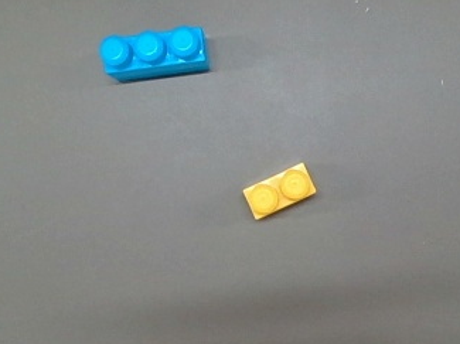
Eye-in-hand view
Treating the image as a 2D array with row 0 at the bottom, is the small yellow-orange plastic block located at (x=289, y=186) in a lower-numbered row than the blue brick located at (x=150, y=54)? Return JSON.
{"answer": "yes"}
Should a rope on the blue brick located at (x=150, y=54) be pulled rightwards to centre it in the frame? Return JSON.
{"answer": "yes"}
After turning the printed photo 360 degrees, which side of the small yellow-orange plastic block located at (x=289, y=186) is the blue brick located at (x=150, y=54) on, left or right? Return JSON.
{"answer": "left"}
